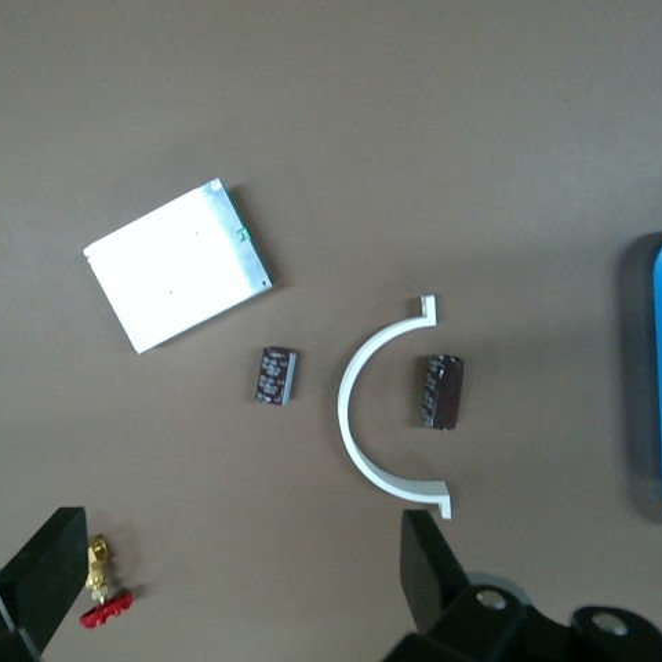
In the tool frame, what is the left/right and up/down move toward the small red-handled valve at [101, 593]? It's 16.2 cm to the left and 21.8 cm down in the gripper's frame.
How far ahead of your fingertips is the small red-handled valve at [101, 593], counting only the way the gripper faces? Still 33.5 cm.
